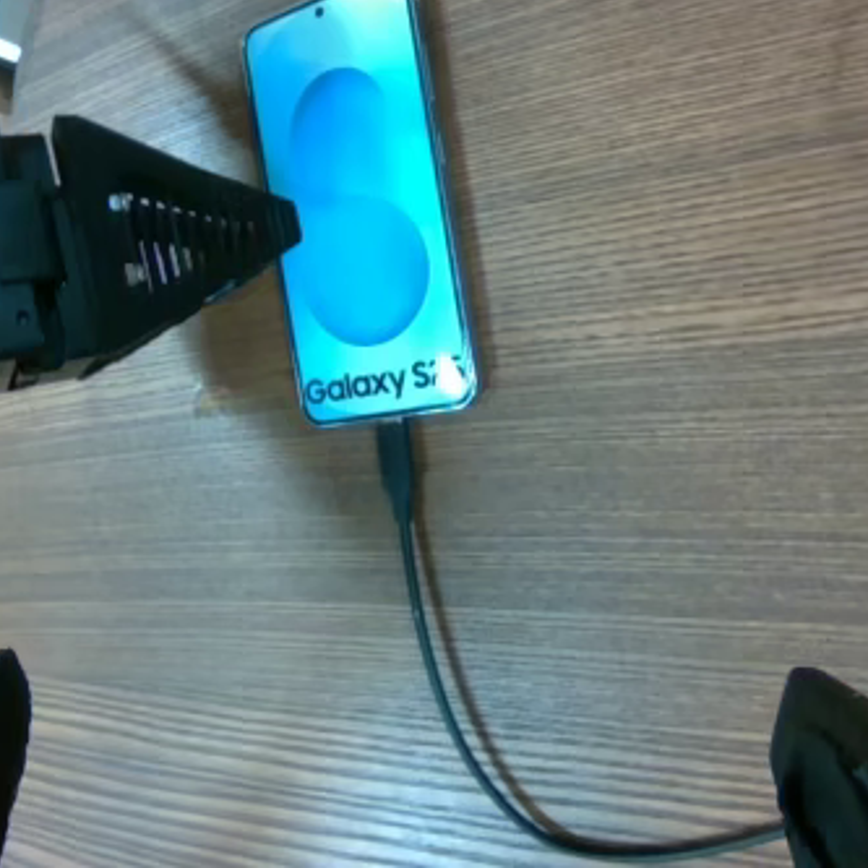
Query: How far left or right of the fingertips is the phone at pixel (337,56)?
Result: Probably 2.3 centimetres left.
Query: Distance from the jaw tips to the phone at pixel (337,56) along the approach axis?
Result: Still 23.6 centimetres.
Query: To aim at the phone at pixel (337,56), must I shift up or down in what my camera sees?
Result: Direction: up.
